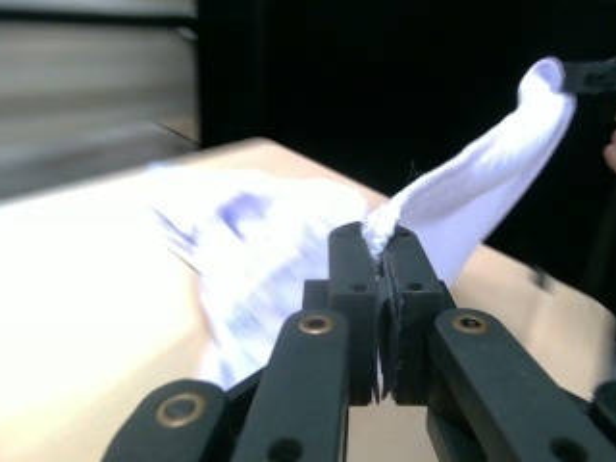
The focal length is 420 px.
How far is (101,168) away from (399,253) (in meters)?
1.99

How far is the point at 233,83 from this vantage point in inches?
55.81

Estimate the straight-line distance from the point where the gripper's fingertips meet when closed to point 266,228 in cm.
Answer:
37.8

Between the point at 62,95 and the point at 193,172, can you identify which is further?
the point at 62,95

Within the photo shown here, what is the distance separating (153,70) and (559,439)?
6.216ft

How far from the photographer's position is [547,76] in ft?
1.08

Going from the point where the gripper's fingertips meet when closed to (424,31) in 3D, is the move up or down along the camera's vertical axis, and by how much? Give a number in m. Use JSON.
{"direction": "up", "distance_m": 0.524}

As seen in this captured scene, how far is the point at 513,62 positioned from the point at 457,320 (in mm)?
1096

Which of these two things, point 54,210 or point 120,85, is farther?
point 120,85

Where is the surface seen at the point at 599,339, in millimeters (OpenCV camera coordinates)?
(331, 123, 453)

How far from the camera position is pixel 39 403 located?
0.994ft

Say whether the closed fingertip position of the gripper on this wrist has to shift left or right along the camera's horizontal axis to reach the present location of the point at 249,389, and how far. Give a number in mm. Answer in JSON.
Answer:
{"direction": "left", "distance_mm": 25}

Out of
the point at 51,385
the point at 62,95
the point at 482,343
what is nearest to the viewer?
the point at 482,343

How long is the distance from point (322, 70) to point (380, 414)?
1.13m

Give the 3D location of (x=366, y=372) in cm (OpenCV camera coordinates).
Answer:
(1.1, 2.7, 7.9)

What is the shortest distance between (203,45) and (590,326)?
134.4 centimetres

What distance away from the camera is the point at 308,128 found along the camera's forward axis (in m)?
1.37

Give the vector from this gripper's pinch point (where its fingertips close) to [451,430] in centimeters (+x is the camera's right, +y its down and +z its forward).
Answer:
(0.8, 2.5, -4.6)

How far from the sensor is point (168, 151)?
2.09 meters

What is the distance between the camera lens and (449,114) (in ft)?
3.58

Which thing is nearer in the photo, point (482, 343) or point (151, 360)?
point (482, 343)

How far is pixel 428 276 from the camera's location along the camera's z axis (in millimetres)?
82

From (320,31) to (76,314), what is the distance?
1108mm

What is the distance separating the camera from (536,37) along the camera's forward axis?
92.7 cm

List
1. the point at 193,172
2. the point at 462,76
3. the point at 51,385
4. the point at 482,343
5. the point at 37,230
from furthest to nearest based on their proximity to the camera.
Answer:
1. the point at 462,76
2. the point at 193,172
3. the point at 37,230
4. the point at 51,385
5. the point at 482,343

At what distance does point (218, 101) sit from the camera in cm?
147.4

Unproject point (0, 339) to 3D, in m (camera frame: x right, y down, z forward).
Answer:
(-0.242, 0.086, 0.341)
